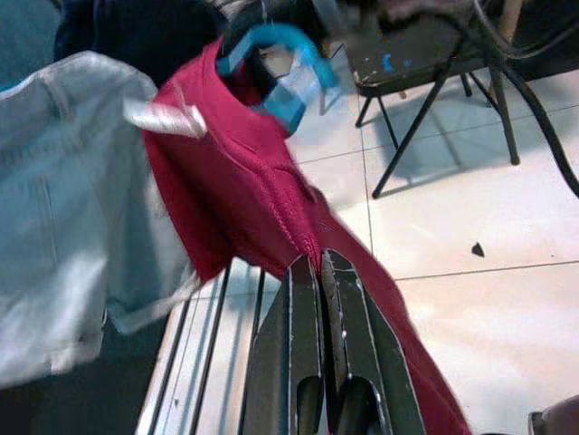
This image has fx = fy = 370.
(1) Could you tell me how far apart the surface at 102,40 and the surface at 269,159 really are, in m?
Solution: That's roughly 0.490 m.
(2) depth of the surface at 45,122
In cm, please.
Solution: 36.2 cm from the camera.
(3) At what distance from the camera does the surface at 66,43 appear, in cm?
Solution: Its depth is about 50.3 cm.
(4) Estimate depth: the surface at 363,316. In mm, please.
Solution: Approximately 76 mm.
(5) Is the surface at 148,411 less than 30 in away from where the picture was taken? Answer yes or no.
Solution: No.
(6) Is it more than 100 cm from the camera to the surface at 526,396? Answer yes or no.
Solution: No.
